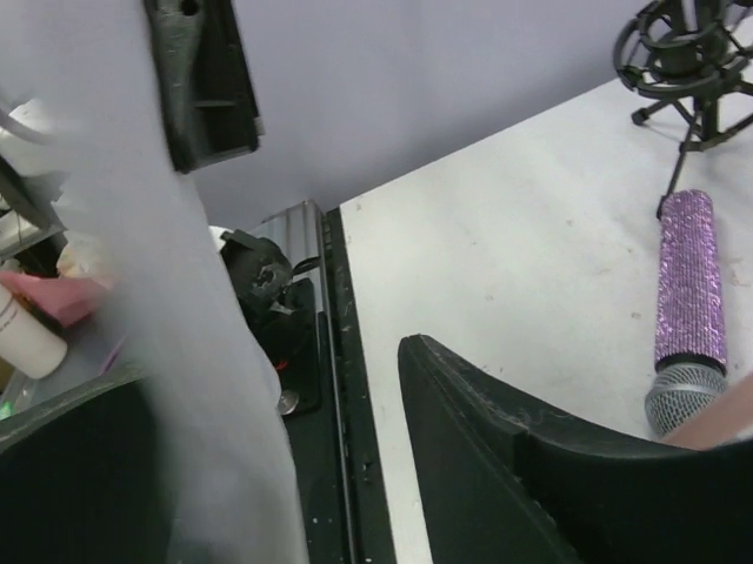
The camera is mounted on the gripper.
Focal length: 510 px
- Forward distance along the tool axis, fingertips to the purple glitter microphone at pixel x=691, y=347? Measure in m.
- About 0.103 m along the axis.
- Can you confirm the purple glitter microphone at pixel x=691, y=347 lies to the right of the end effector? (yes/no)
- Yes.
